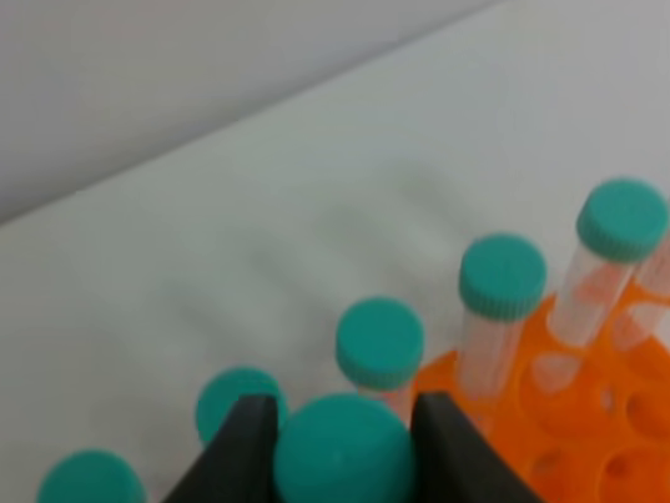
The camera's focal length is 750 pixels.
The test tube located at (502, 272) sits 0.181 meters from the camera.
The cap located at (624, 217) sits 0.188 meters from the camera.
A grasp on the cap located at (624, 217) requires a jaw opening of about 0.020 meters.
The actual distance between the test tube located at (502, 272) and the cap located at (624, 217) is close to 0.035 meters.
